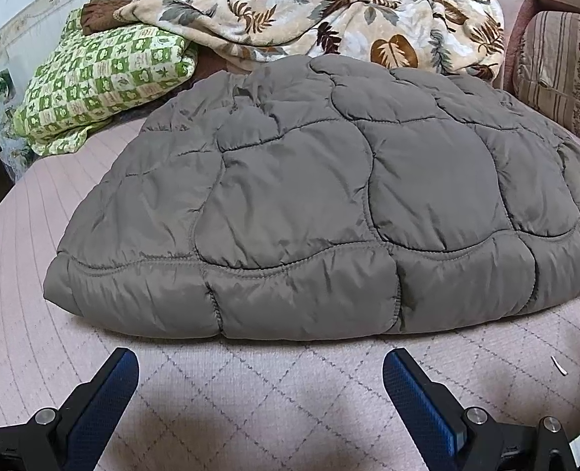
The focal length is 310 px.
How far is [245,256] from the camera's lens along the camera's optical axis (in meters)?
0.15

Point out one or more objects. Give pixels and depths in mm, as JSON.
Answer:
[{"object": "pink quilted seat", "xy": [263, 408], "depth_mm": 158}, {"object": "grey quilted puffer jacket", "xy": [338, 201], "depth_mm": 158}]

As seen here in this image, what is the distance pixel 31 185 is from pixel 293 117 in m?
0.67

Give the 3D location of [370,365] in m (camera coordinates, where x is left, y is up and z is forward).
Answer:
(-0.051, -0.078, 0.172)

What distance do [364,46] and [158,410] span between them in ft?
2.39

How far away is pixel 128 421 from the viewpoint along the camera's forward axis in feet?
0.50

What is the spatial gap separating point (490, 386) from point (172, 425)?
0.20 metres

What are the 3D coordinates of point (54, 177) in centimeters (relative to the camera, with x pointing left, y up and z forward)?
(48.9, 13.6, 49.5)

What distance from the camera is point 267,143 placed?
0.20 meters

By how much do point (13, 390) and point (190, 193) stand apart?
0.24 metres

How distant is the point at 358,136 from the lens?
7.29 inches

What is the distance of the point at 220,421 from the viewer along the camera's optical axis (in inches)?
6.04

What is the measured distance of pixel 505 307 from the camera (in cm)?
15.0

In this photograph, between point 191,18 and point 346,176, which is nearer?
point 346,176

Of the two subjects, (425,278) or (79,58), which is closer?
(425,278)

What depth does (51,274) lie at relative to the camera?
15.7 cm

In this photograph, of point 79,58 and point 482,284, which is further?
point 79,58

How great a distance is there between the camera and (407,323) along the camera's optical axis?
158mm
